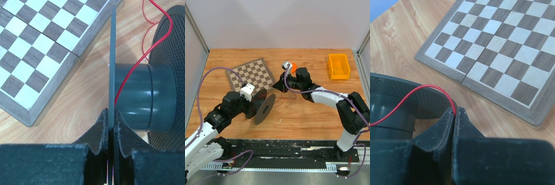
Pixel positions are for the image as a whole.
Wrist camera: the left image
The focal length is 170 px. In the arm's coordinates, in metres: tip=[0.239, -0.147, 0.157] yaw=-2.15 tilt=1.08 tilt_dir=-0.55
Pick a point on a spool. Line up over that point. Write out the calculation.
Spool: at (143, 96)
Where the gripper would land: (114, 119)
Gap right in the picture ≈ 0.033 m
Gap up in the picture ≈ 0.021 m
Picture right, in the arm's axes = (cos(yaw), sin(yaw)) = (cos(-2.15), sin(-2.15)) = (-0.547, -0.837)
Picture up, in the arm's axes = (-sin(yaw), cos(yaw)) = (0.837, -0.547)
Move = gap right · picture right + gap up · picture up = 0.033 · (-0.547, -0.837) + 0.021 · (0.837, -0.547) = (0.000, -0.039) m
New position = tip + move = (0.239, -0.147) + (0.000, -0.039) = (0.239, -0.186) m
Length of the move = √(0.000² + (-0.039)²) = 0.039 m
Lined up to begin with (within 0.02 m)? 0.039 ≥ 0.02, so no
